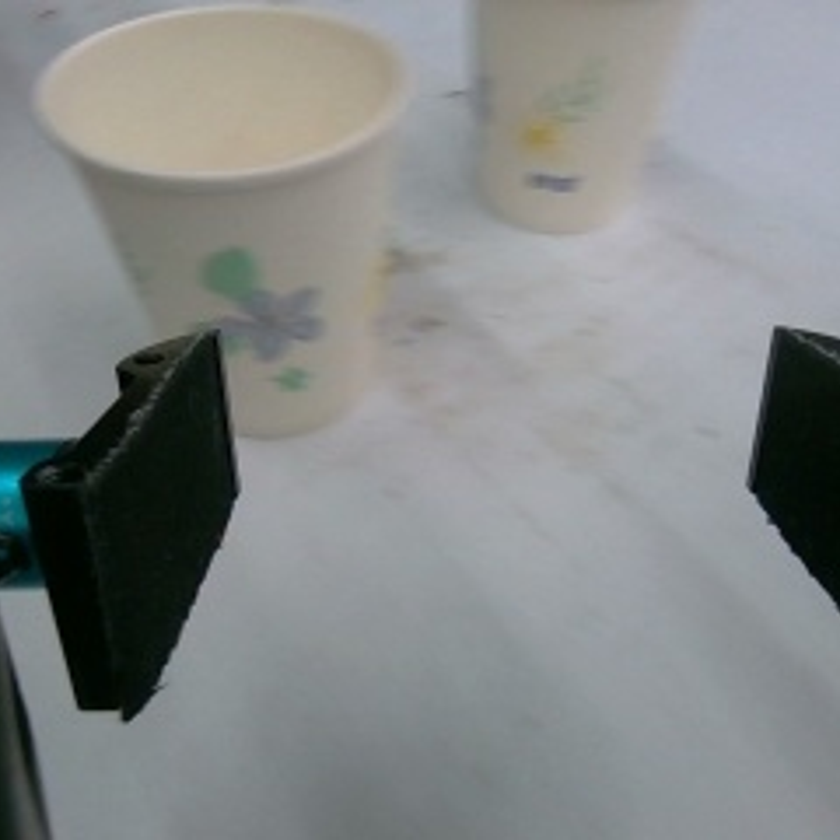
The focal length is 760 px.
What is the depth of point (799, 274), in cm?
24.4
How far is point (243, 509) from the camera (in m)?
0.18
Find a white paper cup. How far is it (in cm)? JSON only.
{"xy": [572, 54], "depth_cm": 20.2}
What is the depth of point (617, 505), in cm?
18.2
